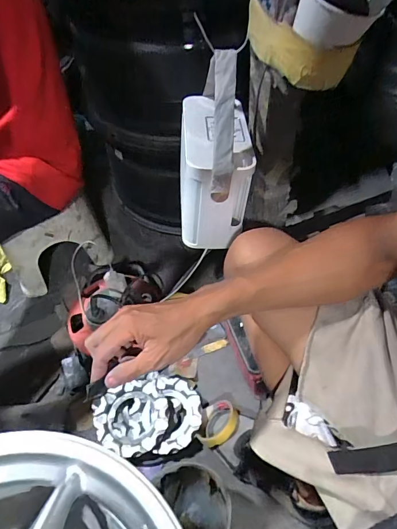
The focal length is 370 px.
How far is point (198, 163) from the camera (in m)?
0.523
